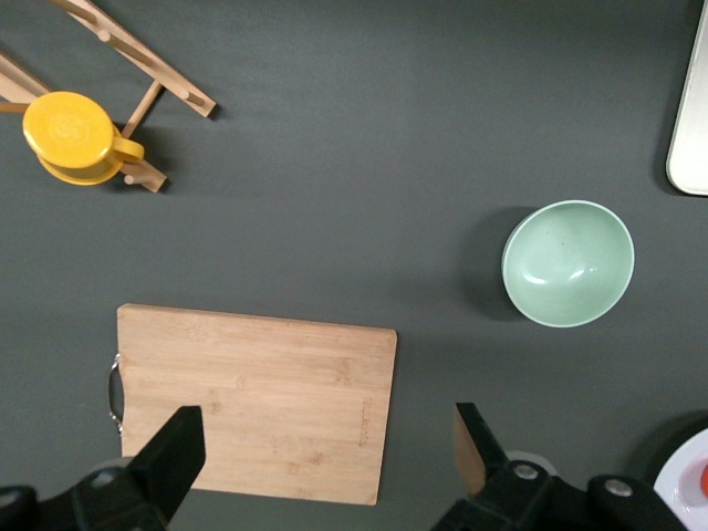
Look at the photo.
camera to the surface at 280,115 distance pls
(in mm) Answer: about 465 millimetres
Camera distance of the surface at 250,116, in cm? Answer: about 46.6 centimetres
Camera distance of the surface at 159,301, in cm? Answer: about 51.1 centimetres
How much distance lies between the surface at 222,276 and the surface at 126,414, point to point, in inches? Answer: about 8.6 inches
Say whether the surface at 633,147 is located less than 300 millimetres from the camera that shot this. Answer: no
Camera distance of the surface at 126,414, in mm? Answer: about 533 millimetres
